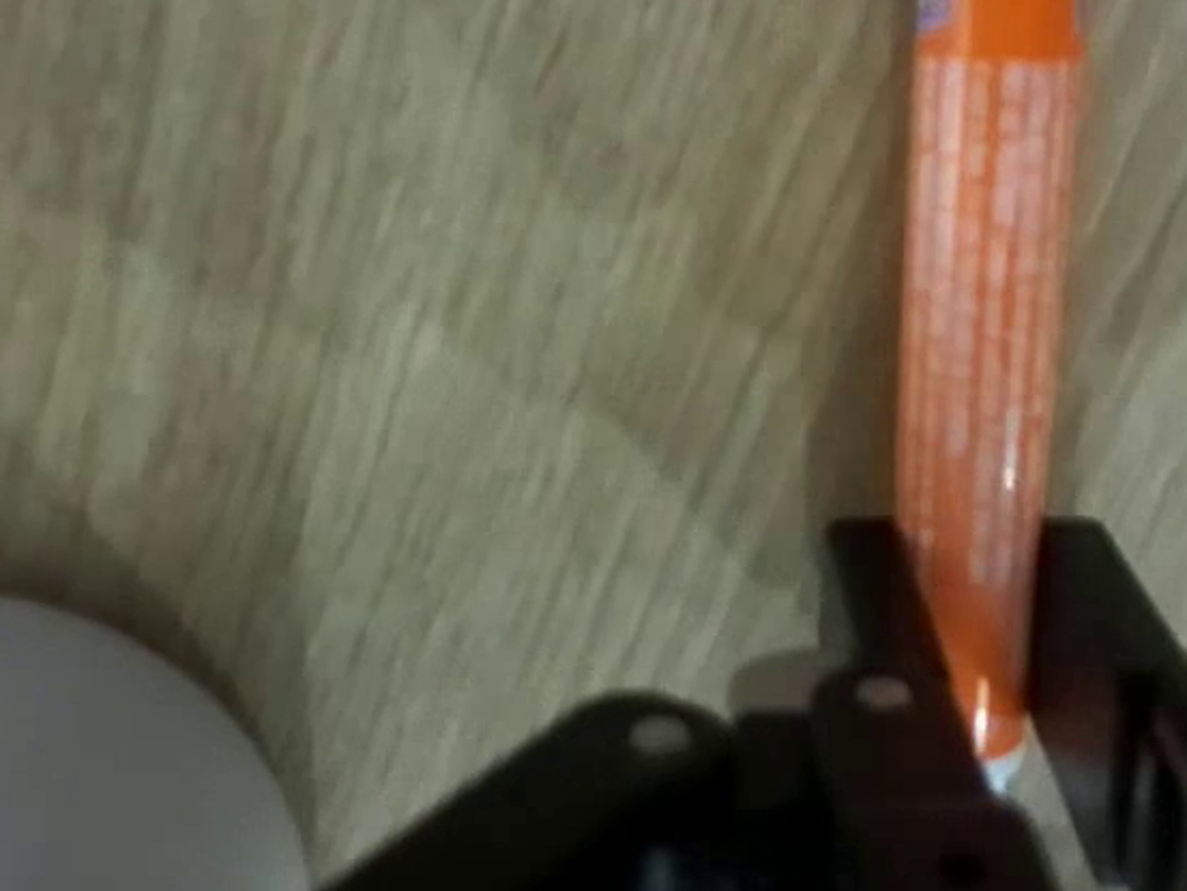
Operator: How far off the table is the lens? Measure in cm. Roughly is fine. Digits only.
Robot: 17
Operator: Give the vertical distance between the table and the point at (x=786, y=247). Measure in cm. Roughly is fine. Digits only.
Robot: 0
